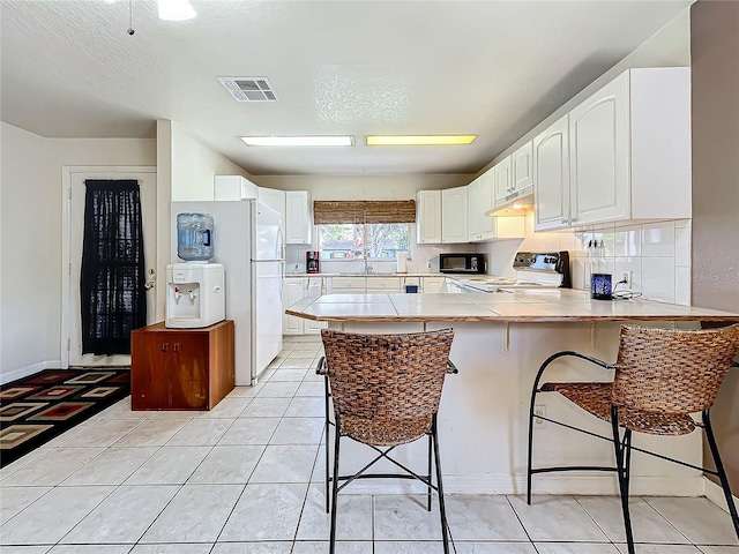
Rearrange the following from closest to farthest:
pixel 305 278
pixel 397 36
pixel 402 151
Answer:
pixel 397 36
pixel 402 151
pixel 305 278

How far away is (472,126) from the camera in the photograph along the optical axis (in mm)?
3527

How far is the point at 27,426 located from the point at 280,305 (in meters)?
2.24

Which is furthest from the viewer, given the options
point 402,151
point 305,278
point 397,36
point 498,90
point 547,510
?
point 305,278

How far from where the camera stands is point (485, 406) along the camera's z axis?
1.87 m

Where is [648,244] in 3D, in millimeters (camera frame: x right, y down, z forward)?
(1596, -188, 2113)

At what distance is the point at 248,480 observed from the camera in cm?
194

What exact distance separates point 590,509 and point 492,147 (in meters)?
3.60

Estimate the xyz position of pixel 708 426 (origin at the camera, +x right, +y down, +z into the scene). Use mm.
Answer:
(1294, 571, 1410)

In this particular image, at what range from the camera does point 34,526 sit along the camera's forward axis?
1.61 metres

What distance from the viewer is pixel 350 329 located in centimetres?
183

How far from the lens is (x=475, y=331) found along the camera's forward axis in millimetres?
1855

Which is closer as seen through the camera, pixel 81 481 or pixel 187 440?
pixel 81 481

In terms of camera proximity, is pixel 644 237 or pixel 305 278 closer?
pixel 644 237

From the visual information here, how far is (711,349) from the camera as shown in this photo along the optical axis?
1.29 metres

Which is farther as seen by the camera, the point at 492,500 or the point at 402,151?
the point at 402,151

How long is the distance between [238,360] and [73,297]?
6.76 ft

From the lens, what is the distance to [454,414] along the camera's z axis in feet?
6.09

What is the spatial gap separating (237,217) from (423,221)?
284cm

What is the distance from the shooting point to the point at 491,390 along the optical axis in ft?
6.12

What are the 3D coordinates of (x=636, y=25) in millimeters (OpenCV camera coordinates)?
(1447, -1359, 1999)

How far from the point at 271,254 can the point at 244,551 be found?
2708 mm

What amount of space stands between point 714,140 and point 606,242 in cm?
86
